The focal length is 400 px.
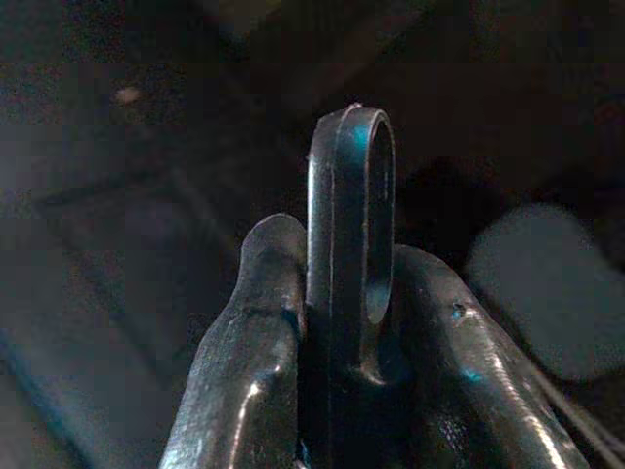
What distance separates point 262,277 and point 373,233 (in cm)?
2.2

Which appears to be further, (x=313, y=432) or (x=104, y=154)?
(x=104, y=154)

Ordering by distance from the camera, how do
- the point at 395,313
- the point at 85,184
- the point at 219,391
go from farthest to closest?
the point at 85,184, the point at 395,313, the point at 219,391

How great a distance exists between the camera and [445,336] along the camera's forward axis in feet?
0.21

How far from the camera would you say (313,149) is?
0.232 ft

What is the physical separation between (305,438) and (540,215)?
1192mm

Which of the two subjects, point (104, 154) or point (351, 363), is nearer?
point (351, 363)

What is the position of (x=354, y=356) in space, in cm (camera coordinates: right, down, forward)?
(0.7, 2.0, 6.6)

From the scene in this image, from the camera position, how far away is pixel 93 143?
2.945 feet

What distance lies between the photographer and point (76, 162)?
0.86m

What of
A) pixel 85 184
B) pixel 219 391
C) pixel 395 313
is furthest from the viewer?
pixel 85 184

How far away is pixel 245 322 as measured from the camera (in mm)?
63

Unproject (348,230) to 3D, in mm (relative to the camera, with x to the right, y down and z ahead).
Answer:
(6, -1, 66)

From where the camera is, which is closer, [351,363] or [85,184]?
[351,363]

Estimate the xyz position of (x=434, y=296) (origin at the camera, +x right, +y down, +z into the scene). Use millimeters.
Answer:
(22, 11, 71)

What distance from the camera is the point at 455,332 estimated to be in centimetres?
6.3

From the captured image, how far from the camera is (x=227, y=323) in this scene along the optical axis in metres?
0.06

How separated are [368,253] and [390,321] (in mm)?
15

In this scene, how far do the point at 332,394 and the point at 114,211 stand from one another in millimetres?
897

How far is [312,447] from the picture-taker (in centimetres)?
7.1

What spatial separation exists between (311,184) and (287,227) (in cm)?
2.3

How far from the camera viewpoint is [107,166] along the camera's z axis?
89.0 cm
